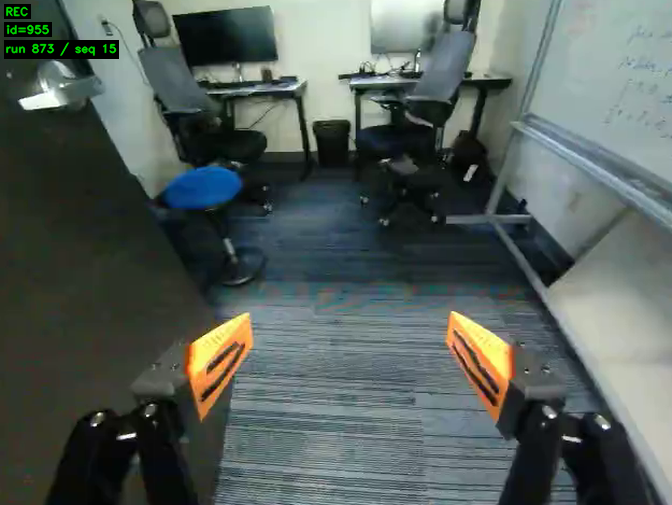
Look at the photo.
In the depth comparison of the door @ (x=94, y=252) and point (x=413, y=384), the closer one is the door @ (x=94, y=252).
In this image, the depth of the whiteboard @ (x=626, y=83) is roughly 742 millimetres.
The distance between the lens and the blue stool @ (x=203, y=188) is 1145 millimetres.
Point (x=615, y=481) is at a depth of 72 millimetres.
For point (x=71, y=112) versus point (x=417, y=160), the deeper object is point (x=417, y=160).
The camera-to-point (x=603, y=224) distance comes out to 1113 millimetres.
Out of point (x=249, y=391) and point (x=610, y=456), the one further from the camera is point (x=249, y=391).
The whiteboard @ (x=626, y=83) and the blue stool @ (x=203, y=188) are 1549 millimetres apart.
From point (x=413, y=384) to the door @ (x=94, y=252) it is 1024 millimetres.
